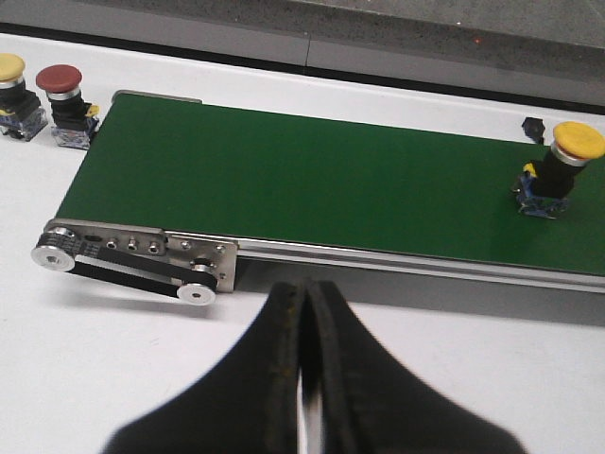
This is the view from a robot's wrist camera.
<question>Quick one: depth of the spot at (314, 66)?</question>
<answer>Approximately 0.60 meters</answer>
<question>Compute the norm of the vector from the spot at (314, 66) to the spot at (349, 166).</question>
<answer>Approximately 0.26 meters</answer>
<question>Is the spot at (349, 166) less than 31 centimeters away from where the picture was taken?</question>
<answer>No</answer>
